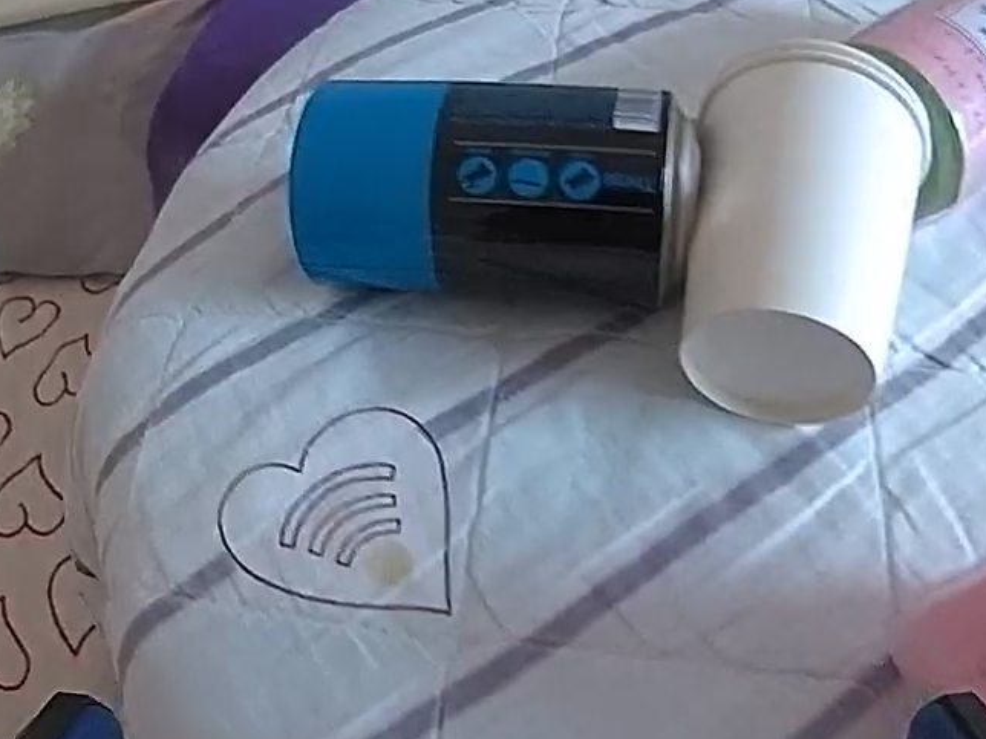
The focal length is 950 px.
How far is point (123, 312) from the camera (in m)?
0.317
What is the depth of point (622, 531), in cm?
24.2
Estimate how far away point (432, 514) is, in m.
0.249
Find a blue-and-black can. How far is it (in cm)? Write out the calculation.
Location: (423, 185)
Endpoints: (290, 173), (693, 201)
Size in the image = sqrt((693 - 290)^2 + (201 - 173)^2) = 404 px
Real size ≈ 11.4 cm
Depth = focal length * real size / size in the image = 950 * 11.4 / 404 = 26.8 cm
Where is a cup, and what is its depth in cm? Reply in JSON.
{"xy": [815, 138], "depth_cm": 23.8}
